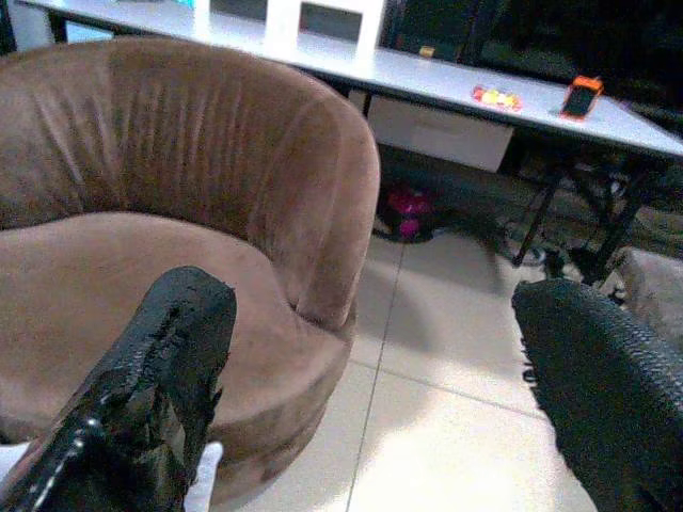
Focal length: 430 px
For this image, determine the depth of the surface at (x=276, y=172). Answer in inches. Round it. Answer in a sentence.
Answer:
The range from the camera to the surface at (x=276, y=172) is 35 inches.
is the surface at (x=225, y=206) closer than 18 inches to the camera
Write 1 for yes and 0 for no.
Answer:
0
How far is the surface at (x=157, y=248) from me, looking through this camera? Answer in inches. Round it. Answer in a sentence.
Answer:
The surface at (x=157, y=248) lies at roughly 34 inches from the camera.
